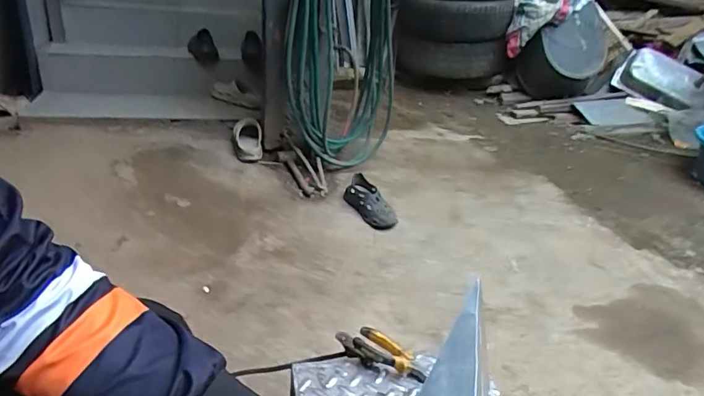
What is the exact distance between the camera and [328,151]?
204.7 cm

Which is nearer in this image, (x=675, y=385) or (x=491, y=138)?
(x=675, y=385)

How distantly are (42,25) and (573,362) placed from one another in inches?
105.14

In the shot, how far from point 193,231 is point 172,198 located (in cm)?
17.6

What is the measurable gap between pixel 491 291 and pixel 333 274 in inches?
18.57

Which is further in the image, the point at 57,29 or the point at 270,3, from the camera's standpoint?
the point at 57,29

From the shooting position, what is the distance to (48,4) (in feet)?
7.785

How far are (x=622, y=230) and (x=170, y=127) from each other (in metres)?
1.931

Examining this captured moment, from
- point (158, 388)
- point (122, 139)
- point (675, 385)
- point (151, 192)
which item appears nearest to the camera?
point (158, 388)

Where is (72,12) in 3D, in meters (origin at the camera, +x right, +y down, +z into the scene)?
(-1.390, -0.922, 2.446)

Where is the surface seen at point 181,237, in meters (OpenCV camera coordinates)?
(-0.520, 0.120, 1.499)

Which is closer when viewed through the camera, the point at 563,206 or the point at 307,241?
the point at 307,241

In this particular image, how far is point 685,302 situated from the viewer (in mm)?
1493

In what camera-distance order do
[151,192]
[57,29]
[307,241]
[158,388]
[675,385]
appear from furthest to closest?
[57,29]
[151,192]
[307,241]
[675,385]
[158,388]

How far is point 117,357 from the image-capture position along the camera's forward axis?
13.14 inches

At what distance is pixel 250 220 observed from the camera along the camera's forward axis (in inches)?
65.09

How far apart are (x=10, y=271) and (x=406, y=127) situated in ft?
8.702

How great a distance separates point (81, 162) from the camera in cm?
180.4

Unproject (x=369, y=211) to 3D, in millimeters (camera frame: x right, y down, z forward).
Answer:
(63, 49, 1744)

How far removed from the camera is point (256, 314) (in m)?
1.284

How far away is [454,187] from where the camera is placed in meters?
2.144

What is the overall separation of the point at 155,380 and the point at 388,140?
225.0cm

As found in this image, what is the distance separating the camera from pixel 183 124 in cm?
218.8
